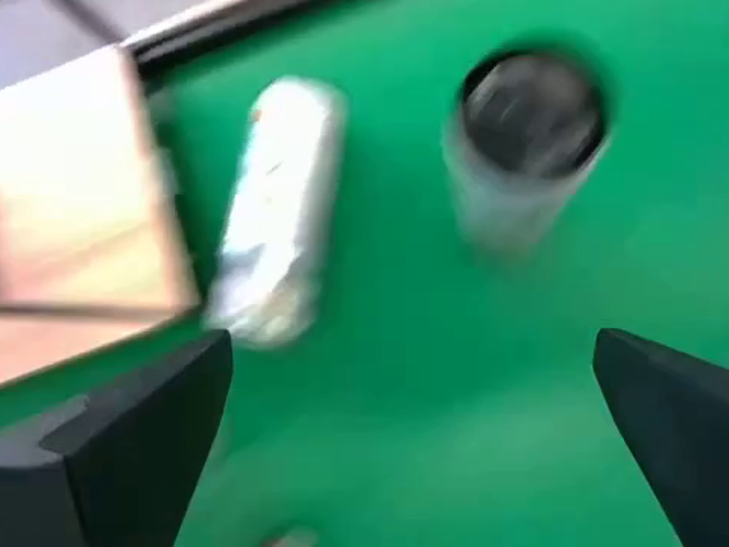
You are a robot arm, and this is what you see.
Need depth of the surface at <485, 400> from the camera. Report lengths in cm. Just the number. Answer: 30.8
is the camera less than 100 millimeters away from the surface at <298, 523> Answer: no
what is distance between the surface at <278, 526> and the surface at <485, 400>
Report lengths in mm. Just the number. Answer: 157
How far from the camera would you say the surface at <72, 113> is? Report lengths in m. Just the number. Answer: 0.342
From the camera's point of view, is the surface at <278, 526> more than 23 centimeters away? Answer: yes
